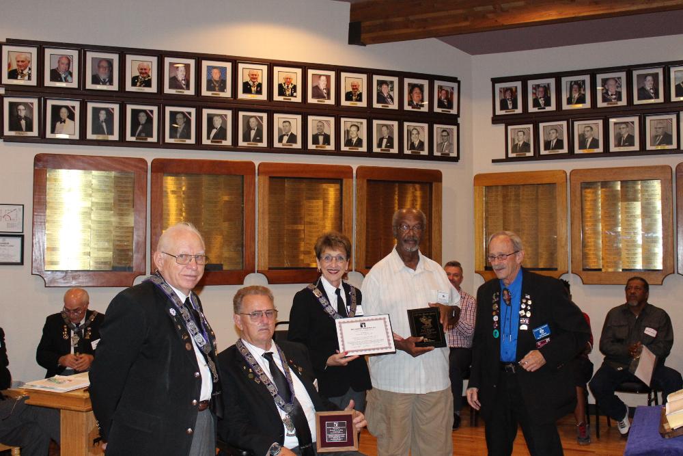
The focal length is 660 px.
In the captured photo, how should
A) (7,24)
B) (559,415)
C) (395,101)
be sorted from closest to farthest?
1. (559,415)
2. (7,24)
3. (395,101)

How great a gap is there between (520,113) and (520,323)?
12.4ft

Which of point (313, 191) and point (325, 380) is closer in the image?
point (325, 380)

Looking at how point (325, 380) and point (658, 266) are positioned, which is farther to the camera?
point (658, 266)

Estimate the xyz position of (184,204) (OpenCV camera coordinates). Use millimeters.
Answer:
(-1377, -210, 5777)

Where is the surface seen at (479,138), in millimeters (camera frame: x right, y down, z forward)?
(1448, -941, 6918)

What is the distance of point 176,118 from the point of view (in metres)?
5.80

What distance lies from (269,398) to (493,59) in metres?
5.08

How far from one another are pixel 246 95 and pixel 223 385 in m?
3.63

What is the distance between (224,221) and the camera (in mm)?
5887

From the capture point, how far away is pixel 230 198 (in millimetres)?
5910

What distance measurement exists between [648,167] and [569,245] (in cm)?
104

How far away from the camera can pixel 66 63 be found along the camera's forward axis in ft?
18.2

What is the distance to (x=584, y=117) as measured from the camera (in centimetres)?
657

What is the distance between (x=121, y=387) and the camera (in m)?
2.41

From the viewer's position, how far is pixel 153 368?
2.44m

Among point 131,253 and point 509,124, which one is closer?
point 131,253

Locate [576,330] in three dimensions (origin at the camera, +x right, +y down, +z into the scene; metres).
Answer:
(1.23, 0.54, 3.46)

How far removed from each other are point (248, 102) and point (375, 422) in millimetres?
3458

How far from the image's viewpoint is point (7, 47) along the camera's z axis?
5410mm

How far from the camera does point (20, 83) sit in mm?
5457

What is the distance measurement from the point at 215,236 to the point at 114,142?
1.18m

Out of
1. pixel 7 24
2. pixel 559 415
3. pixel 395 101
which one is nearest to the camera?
pixel 559 415
